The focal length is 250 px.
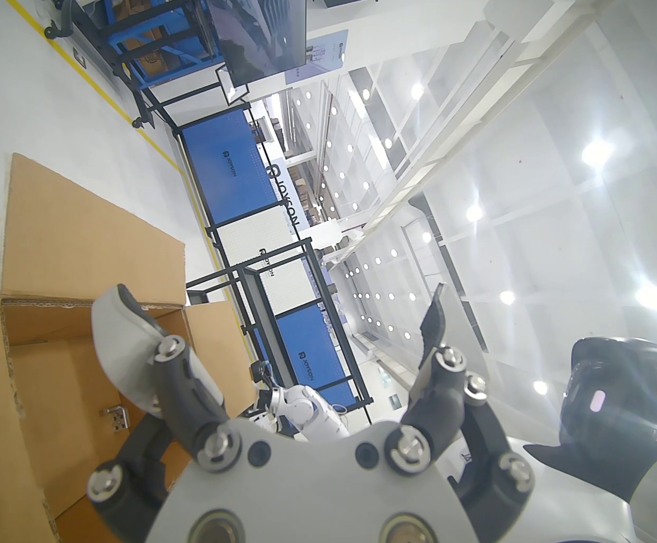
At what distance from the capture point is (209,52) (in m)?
2.09

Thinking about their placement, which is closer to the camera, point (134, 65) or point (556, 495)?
point (556, 495)

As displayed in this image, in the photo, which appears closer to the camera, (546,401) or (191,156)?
(191,156)

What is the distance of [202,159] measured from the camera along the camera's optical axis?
3306 millimetres

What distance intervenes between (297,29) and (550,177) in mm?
4374

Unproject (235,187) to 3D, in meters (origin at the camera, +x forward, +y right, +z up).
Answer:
(3.312, -1.243, 1.118)

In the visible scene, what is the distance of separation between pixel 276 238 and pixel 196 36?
2167 millimetres

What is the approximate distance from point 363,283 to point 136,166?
17.600 feet

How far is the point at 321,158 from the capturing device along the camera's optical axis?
19.586 feet

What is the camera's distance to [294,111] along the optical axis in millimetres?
5222

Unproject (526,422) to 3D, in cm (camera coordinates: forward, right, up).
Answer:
(497.3, 402.6, -305.5)

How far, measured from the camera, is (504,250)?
5.13 m

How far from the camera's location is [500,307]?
216.34 inches

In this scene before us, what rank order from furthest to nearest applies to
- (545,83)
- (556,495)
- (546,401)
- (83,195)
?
(546,401)
(545,83)
(556,495)
(83,195)

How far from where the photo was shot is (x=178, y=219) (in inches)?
98.04

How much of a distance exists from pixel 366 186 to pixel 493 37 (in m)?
3.34

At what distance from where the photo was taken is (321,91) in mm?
4926

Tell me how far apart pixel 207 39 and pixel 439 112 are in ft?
15.15

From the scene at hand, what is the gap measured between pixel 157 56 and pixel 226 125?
1075 mm

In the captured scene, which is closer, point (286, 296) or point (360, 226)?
point (286, 296)

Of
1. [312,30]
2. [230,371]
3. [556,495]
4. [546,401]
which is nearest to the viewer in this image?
[556,495]

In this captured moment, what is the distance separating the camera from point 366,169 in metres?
6.00

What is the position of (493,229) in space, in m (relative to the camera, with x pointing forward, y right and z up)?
(5.282, 3.402, 0.863)
